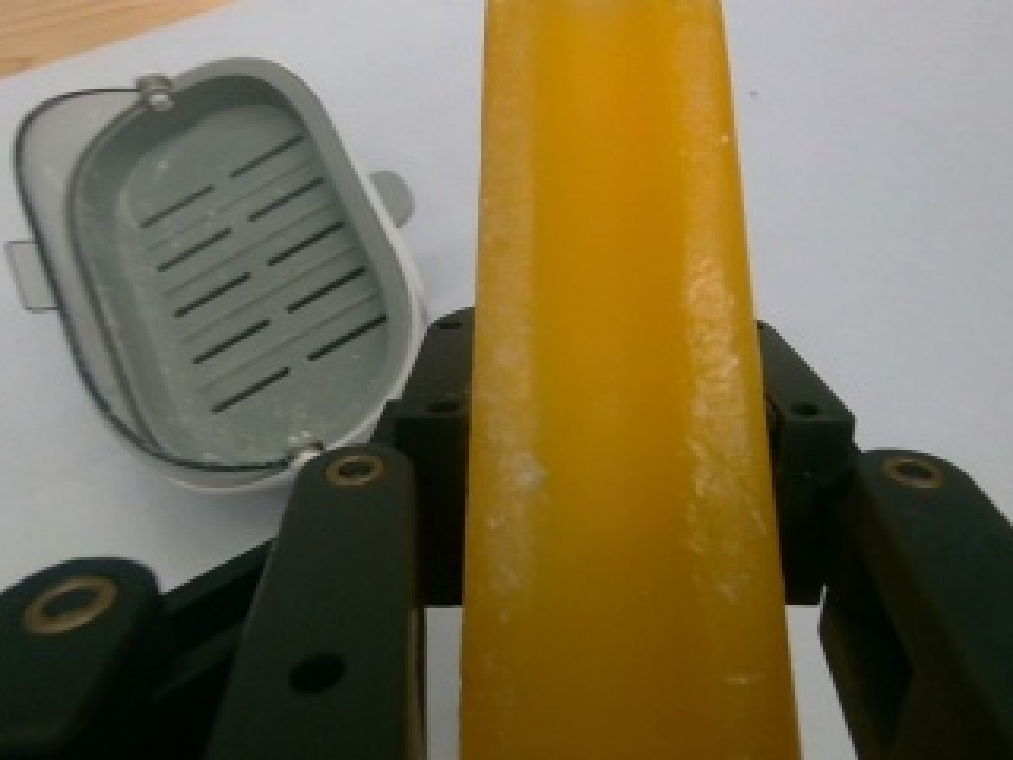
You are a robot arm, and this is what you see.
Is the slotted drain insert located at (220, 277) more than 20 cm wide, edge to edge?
No
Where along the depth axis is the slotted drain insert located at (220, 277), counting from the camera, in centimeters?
20
